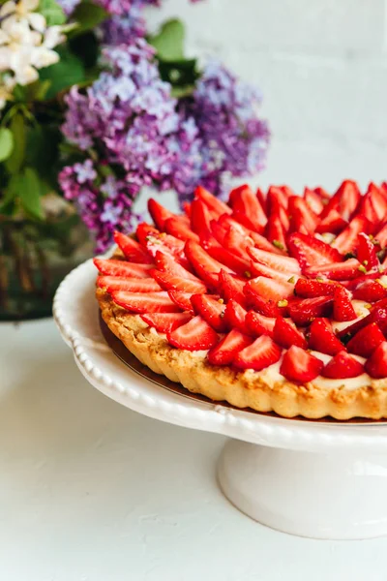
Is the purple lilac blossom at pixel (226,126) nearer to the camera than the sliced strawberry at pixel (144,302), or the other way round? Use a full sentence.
For the sliced strawberry at pixel (144,302) versus the purple lilac blossom at pixel (226,126), closer to the camera is the sliced strawberry.
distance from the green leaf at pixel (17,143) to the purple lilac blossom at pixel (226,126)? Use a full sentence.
A straight line from the green leaf at pixel (17,143) to the purple lilac blossom at pixel (226,126) would be 6 inches long.
